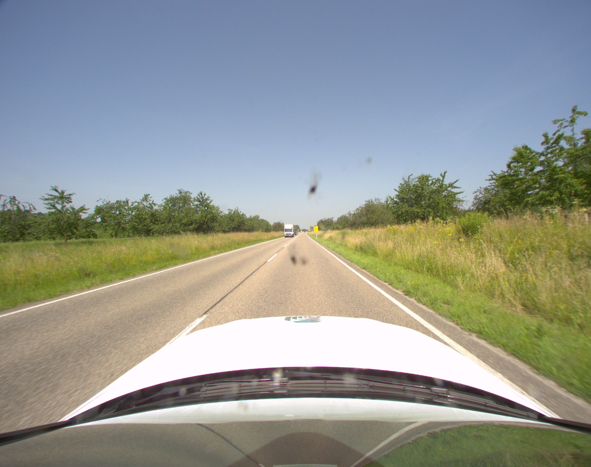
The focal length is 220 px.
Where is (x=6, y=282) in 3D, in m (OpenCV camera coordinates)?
(-8.65, 1.46, 6.52)

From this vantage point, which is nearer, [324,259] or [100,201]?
[324,259]

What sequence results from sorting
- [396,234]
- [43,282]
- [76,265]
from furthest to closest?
1. [396,234]
2. [76,265]
3. [43,282]

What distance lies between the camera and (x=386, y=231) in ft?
56.4

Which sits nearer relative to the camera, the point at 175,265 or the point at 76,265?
the point at 76,265

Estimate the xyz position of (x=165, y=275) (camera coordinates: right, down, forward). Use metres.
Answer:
(-4.93, 1.57, 8.14)

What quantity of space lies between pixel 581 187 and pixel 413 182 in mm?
16845

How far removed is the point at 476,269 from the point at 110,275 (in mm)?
12167

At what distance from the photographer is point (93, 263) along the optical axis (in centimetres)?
947

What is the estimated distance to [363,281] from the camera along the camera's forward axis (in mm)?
6718

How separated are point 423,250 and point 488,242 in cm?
217

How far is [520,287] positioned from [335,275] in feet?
15.1

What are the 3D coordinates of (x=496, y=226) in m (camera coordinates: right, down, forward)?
(6.56, -0.20, 7.38)

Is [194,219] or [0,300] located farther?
[194,219]

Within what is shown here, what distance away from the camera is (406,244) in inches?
407

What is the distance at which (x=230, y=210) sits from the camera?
63.6 meters

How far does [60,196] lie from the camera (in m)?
17.1

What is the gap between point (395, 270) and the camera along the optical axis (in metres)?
8.04

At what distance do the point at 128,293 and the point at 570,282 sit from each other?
965 cm

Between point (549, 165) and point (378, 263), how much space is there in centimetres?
1013

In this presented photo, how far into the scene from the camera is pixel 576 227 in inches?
215

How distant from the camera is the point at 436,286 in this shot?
599 centimetres

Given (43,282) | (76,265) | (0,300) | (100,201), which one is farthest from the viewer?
(100,201)
